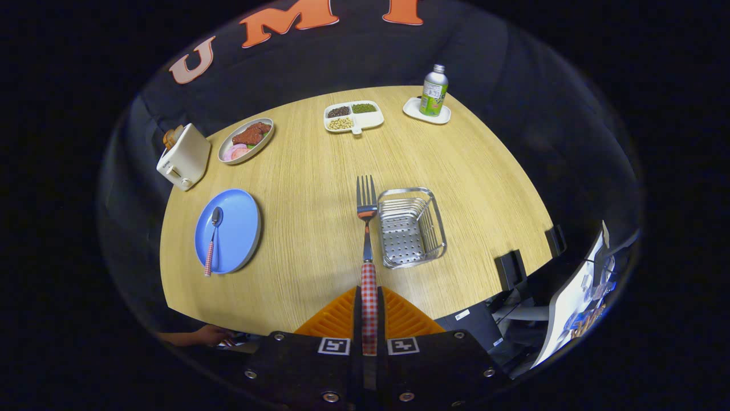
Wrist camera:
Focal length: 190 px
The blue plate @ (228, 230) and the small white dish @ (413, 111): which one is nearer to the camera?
blue plate

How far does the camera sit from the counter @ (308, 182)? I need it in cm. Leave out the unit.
35.5

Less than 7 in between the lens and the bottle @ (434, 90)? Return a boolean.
false

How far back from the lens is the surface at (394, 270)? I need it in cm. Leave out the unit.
27.5

